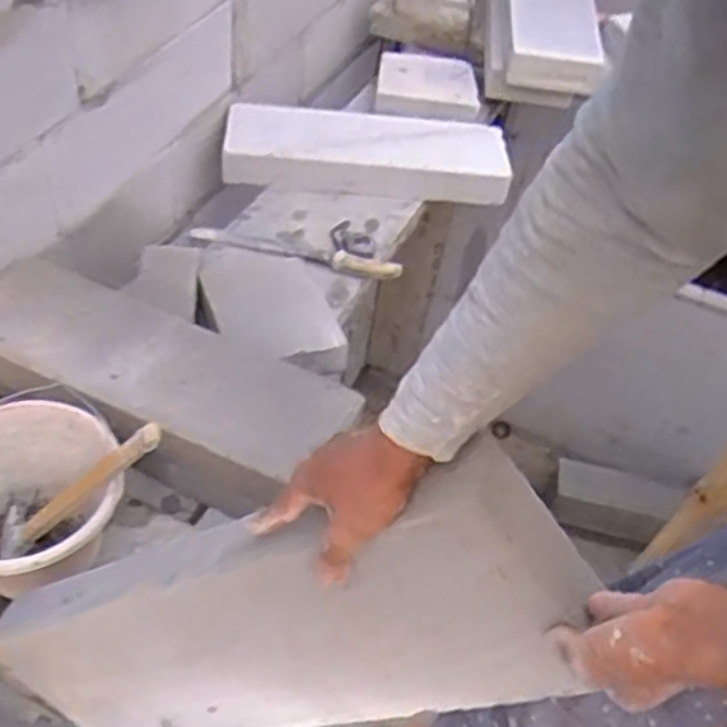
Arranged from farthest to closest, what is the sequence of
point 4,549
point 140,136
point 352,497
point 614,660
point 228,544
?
point 140,136, point 4,549, point 228,544, point 352,497, point 614,660

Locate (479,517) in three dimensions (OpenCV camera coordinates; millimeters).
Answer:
(75, 101, 546)

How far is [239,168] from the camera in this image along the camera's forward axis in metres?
1.837

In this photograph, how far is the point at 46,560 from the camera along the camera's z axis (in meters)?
0.916

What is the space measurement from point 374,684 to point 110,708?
0.333m

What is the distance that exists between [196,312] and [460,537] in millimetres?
991

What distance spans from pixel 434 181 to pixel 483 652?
144.6 cm

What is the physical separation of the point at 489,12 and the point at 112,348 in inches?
64.45

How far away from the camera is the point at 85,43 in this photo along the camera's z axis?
4.493 feet

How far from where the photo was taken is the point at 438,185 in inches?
75.56

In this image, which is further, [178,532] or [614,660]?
[178,532]

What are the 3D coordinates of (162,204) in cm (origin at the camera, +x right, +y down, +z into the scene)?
(-44.6, -35.0, 183.3)

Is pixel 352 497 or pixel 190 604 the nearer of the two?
pixel 352 497

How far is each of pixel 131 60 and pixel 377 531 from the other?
1244 millimetres

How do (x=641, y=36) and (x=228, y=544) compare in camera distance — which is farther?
(x=228, y=544)

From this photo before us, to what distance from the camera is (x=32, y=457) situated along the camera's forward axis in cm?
109.9

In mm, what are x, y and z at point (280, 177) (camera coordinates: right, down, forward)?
(-184, -406, 1848)

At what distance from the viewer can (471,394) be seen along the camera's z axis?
523 mm

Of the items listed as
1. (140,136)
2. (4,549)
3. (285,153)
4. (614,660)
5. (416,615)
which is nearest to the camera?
(614,660)

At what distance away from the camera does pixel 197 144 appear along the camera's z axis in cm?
189.2

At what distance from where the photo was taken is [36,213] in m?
1.403

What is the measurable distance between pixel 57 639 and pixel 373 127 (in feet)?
4.748

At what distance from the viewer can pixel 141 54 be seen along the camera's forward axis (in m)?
1.549
